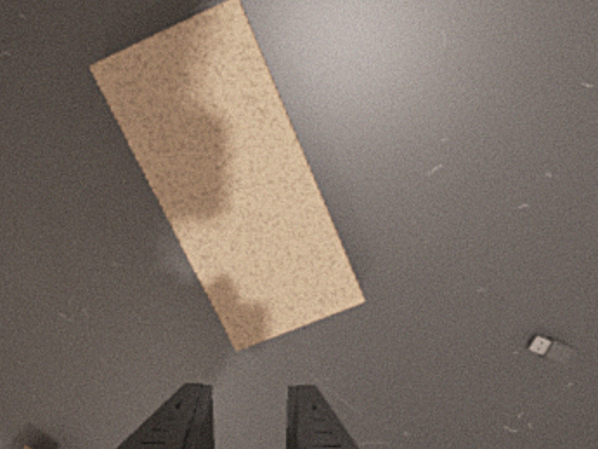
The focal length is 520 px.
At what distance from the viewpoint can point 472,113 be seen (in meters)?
0.34

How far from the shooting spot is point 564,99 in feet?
1.11

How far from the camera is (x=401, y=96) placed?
33.6 centimetres

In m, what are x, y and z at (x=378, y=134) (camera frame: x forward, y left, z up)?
(0.343, -0.052, 0.059)

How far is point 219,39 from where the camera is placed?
30.0cm

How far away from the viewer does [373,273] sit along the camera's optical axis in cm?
37.1

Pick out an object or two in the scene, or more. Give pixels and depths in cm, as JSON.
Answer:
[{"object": "box", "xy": [231, 174], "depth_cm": 32.3}, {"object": "USB stick", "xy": [552, 349], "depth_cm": 38.2}]

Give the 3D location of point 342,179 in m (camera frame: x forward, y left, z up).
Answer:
(0.351, -0.029, 0.030)

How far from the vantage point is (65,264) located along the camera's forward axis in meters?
0.36

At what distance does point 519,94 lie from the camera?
33.8 centimetres

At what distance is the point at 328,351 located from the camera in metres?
0.39
